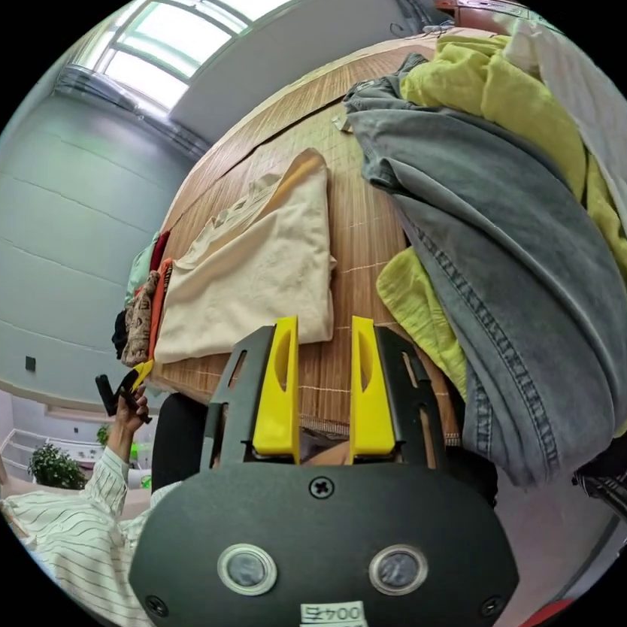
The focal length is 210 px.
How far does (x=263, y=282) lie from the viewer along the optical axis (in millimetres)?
344

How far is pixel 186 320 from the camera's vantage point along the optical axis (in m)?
0.490

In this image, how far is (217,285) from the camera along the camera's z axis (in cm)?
44.1

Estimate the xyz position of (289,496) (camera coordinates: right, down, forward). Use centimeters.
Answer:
(-0.7, 4.5, 4.0)

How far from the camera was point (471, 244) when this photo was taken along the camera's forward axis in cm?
12.8

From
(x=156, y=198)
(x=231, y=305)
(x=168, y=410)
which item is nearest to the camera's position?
(x=231, y=305)

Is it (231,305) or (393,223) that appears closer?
(393,223)

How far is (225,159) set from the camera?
2.720ft

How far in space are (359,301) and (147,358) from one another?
2.602ft

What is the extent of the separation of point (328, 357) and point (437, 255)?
16.5cm

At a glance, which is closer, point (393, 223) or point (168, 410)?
point (393, 223)

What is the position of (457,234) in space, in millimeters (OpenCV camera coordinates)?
(113, -65, 136)

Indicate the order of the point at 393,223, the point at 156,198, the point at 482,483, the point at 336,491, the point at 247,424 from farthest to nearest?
the point at 156,198
the point at 393,223
the point at 482,483
the point at 247,424
the point at 336,491

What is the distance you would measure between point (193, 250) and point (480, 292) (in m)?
0.744

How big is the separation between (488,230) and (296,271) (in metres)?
0.232

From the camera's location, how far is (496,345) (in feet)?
0.391

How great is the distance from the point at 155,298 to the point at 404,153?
35.13 inches

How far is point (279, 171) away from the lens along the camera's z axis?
46.2 cm

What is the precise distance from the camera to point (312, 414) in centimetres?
23.8

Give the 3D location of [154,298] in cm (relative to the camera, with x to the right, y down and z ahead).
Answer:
(-63.0, -7.0, 69.5)

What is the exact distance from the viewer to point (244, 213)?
0.470 metres

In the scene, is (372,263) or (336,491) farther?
(372,263)

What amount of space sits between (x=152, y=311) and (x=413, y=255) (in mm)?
872
